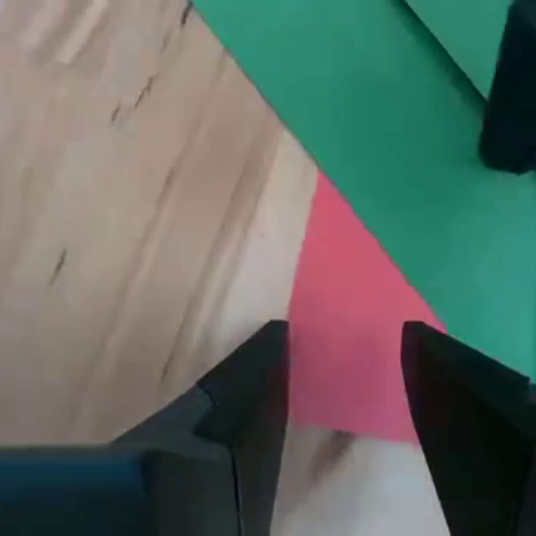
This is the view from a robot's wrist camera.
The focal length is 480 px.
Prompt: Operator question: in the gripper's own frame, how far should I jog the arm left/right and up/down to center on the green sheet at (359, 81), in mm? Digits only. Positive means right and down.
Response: [4, -57]

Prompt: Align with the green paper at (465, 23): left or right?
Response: right

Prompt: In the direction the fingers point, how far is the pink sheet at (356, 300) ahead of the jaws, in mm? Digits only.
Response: 15

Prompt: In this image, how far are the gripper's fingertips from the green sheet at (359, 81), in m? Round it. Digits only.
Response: 0.07

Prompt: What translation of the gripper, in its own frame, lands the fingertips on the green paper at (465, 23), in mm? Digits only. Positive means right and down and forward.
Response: [38, -74, 68]

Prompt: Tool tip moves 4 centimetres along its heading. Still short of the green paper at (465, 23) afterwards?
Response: Yep

